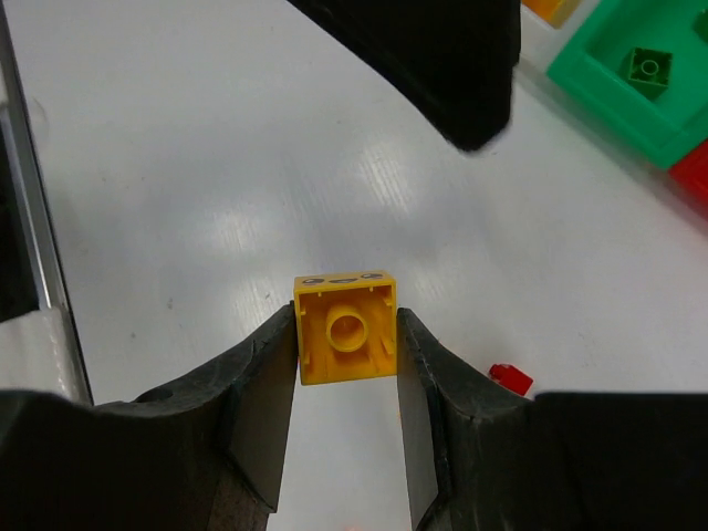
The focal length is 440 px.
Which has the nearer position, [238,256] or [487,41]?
[487,41]

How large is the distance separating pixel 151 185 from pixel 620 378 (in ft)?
1.378

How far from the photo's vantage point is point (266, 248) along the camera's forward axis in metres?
0.367

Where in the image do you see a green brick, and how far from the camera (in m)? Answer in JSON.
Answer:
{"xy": [646, 66], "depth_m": 0.353}

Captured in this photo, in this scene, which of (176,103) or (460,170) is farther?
(176,103)

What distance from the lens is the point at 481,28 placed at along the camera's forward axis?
3.56 inches

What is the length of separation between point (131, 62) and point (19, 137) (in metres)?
0.126

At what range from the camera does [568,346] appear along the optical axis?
334 mm

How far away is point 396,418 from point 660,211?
27.0 cm

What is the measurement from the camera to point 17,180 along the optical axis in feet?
1.288

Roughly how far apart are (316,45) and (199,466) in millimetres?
412

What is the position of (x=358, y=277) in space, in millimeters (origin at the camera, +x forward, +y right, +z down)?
(144, -1, 5)

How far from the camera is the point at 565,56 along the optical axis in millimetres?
333

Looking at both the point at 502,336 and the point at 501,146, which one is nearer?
the point at 502,336

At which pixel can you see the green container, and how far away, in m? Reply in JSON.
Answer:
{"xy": [603, 83], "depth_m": 0.326}

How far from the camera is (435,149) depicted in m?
0.373

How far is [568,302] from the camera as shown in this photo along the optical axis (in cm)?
34.0

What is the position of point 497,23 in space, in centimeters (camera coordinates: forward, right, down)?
(8.9, 2.8, -5.0)

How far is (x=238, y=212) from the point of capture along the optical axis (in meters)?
0.375
